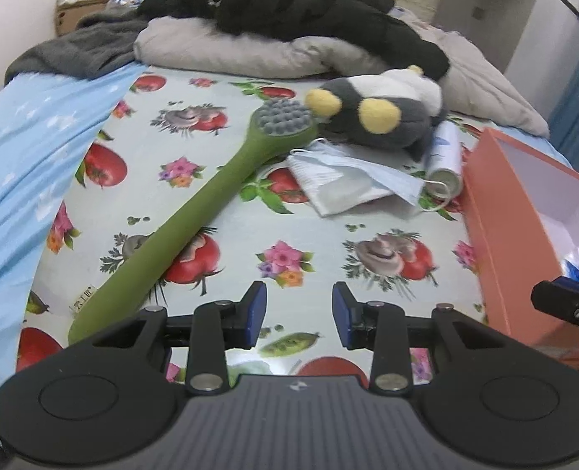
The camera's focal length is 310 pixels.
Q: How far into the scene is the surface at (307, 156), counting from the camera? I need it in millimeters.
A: 396 millimeters.
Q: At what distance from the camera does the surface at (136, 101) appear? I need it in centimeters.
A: 44.9 centimeters.
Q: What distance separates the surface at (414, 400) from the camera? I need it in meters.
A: 0.054 meters.
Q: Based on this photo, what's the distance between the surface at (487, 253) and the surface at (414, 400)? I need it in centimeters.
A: 36.5 centimeters.
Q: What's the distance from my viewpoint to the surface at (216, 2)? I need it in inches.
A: 22.2 inches.
